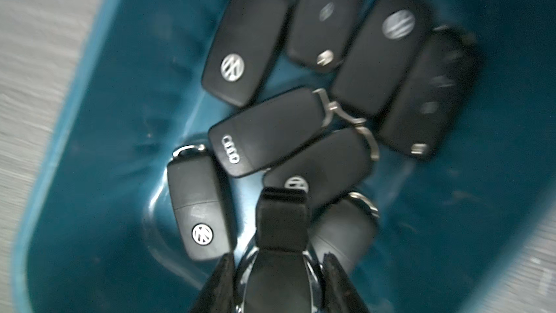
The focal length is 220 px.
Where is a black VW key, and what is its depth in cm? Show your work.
Pixel: (396, 27)
Edge pixels: (356, 36), (409, 65)
Span in the image = √((409 − 356)² + (65 − 36)²) = 60 px
True span ≈ 3.0 cm
Depth = focal length × true span ÷ span in the image = 220 × 3.0 ÷ 60 = 11.0 cm
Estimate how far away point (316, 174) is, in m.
0.119
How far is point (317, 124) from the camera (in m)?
0.116
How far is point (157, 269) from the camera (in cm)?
13.8
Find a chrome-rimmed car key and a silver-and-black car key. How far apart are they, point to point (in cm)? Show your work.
Chrome-rimmed car key: pixel (262, 134), depth ≈ 11.7 cm
Silver-and-black car key: pixel (201, 205), depth ≈ 12.5 cm
Offset in the image plane ≈ 5.2 cm
Depth offset = 12.5 − 11.7 = 0.8 cm
Total distance = √(offset in the image plane² + depth offset²) = √(5.2² + 0.8²) = 5.3 cm
